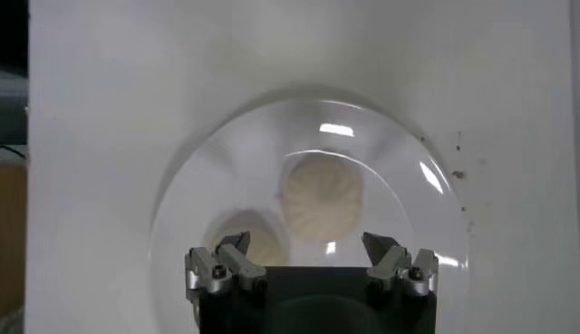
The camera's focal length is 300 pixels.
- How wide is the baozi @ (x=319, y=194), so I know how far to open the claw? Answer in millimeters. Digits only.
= 86
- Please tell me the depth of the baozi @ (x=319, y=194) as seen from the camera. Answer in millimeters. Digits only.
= 308
